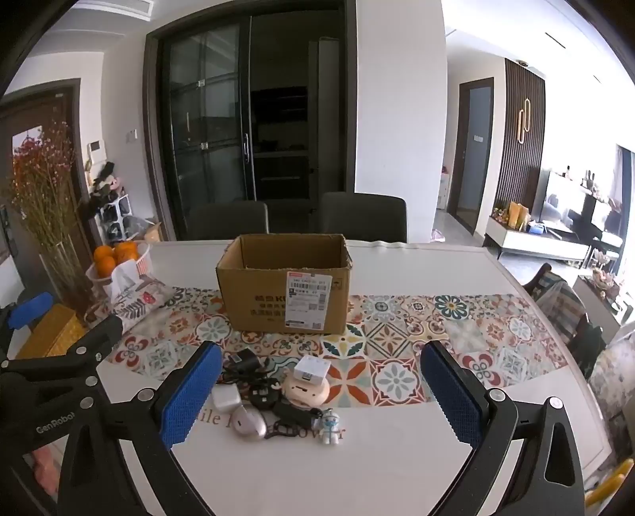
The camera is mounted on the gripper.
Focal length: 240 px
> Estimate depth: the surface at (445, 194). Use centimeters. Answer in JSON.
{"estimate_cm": 335.5}
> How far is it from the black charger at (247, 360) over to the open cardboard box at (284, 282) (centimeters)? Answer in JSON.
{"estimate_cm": 14.7}
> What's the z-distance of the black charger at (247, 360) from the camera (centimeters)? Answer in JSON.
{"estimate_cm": 37.8}
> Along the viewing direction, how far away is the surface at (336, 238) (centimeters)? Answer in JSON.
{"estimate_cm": 51.9}
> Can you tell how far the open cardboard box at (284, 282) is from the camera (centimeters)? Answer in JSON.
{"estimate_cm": 40.9}
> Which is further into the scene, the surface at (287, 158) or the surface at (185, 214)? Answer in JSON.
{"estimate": "surface at (287, 158)"}
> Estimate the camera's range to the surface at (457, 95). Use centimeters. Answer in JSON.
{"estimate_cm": 246.2}
